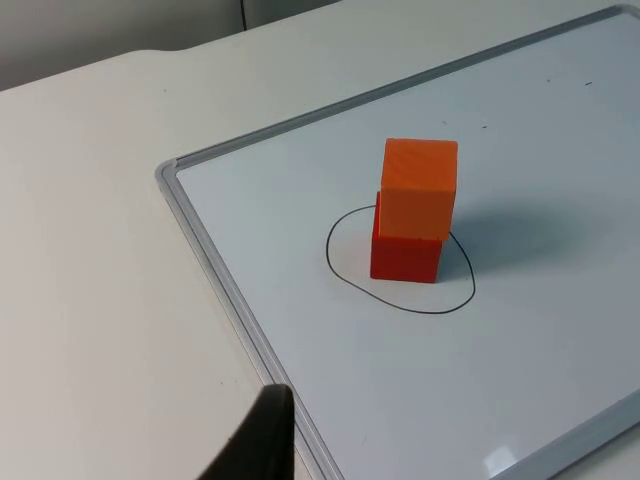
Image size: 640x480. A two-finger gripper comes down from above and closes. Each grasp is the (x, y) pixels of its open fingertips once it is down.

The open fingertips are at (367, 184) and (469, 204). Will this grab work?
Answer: Yes

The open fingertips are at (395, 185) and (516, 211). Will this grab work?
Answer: No

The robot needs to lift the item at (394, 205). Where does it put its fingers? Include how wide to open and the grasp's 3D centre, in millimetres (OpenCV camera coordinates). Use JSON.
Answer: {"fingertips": [[367, 191], [468, 197]], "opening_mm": 71, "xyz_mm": [67, -40, 435]}

